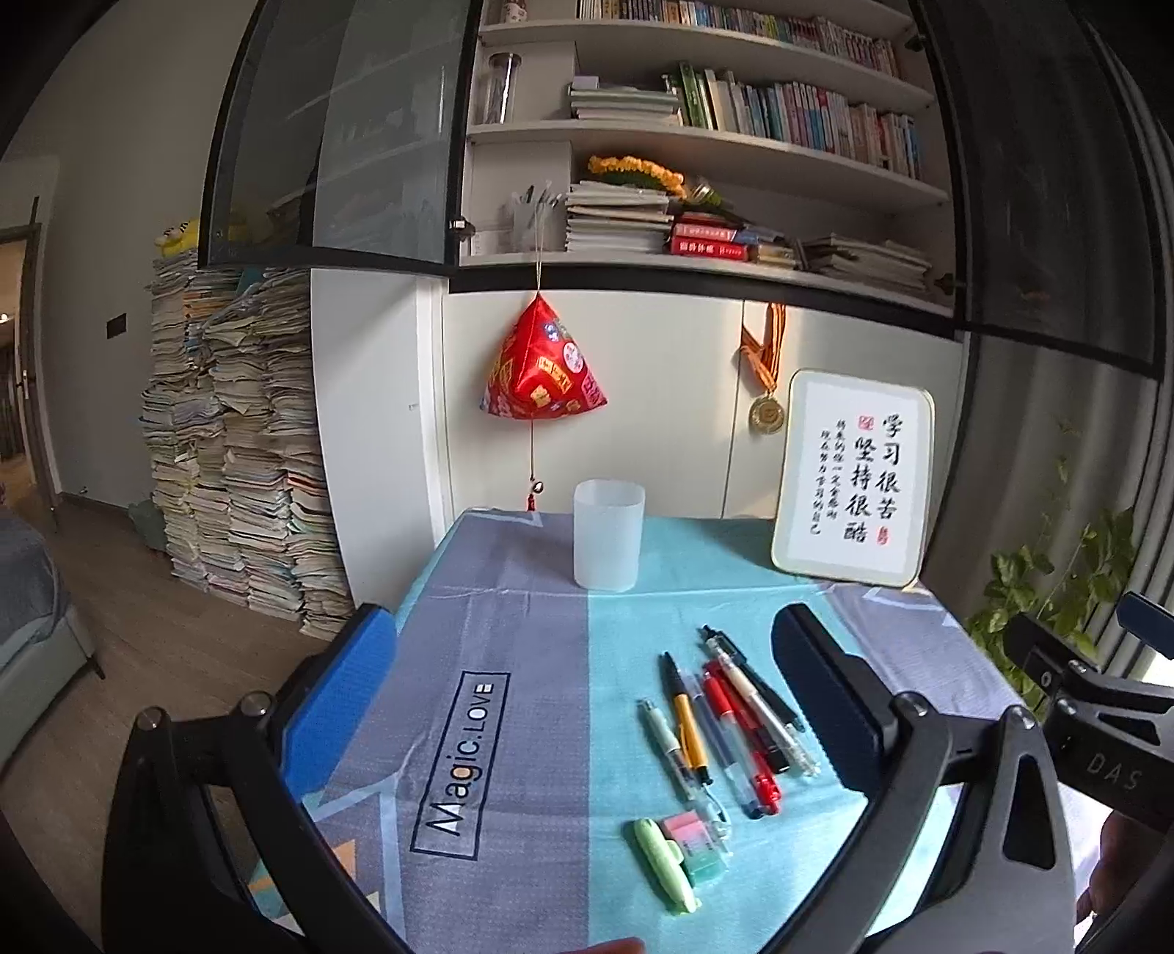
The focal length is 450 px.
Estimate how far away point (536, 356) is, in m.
0.621
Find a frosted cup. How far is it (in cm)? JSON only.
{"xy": [609, 508], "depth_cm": 41.0}
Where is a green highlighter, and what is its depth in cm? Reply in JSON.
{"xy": [662, 853], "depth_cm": 17.9}
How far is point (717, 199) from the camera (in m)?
0.752
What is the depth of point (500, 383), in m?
0.640
